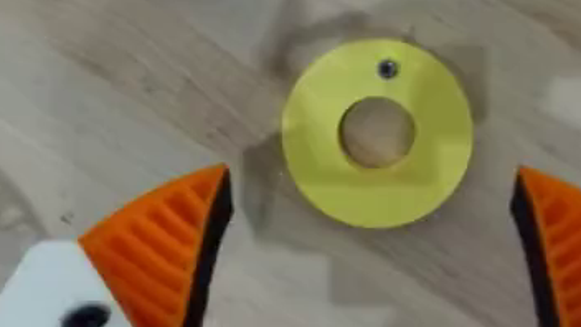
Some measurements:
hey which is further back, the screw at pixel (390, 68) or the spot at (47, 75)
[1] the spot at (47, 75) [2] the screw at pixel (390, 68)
1
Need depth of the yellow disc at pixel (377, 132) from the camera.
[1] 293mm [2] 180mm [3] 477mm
1
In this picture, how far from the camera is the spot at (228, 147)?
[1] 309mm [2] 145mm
1
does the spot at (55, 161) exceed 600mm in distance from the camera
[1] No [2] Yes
1
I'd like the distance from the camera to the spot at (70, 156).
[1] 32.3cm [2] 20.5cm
1
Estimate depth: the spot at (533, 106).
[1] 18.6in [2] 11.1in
2
